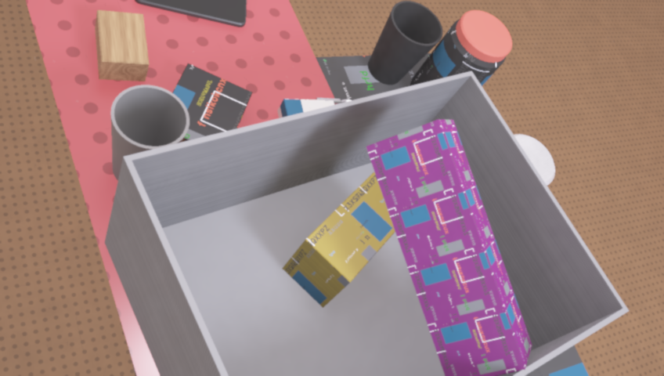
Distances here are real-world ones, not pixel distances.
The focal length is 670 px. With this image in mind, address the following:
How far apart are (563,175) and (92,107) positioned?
1.59 m

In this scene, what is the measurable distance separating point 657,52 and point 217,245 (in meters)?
2.34

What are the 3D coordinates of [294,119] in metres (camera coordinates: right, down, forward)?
(-0.035, -0.064, 0.622)

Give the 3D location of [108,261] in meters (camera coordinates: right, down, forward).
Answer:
(-0.223, 0.073, 0.668)

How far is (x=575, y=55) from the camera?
232.8 centimetres

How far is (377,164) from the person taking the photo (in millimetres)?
613

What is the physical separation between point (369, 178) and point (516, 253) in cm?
19.0

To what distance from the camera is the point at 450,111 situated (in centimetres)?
78.5

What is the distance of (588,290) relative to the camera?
69.0 centimetres

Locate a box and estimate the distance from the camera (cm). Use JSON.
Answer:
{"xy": [451, 251], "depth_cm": 59.6}

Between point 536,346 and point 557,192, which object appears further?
point 557,192

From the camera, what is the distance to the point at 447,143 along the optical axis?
592 millimetres

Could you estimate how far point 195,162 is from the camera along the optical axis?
23.66 inches

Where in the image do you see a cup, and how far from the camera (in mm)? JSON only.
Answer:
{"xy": [398, 47], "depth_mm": 861}

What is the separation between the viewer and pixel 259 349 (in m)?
0.68

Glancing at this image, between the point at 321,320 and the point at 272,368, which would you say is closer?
the point at 272,368

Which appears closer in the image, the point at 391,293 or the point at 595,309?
the point at 595,309

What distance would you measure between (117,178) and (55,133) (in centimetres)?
85.3

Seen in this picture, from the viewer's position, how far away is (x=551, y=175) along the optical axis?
0.80 m

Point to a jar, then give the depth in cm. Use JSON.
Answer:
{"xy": [467, 49], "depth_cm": 83.0}
